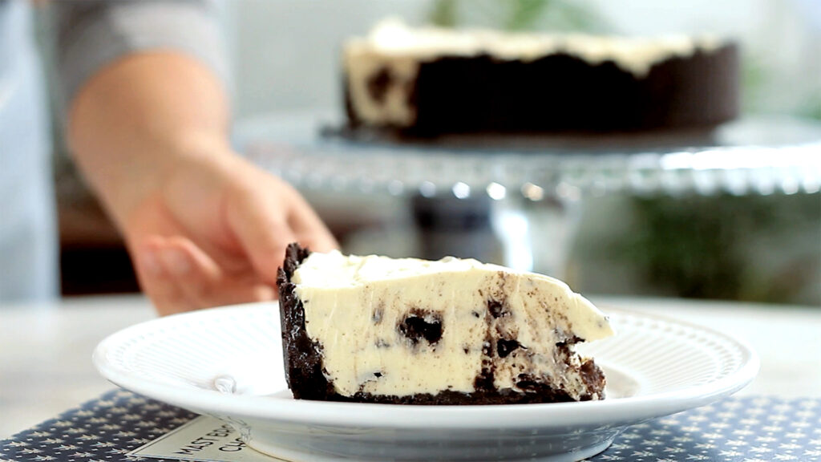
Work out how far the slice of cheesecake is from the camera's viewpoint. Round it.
~18 inches
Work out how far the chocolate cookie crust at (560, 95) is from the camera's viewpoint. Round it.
~34 inches
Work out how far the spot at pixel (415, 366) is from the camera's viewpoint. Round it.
~18 inches
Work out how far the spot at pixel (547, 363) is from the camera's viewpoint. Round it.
~18 inches
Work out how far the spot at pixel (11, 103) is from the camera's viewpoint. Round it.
~31 inches
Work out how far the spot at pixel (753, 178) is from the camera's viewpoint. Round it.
~26 inches
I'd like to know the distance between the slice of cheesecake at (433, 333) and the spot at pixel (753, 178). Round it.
~10 inches
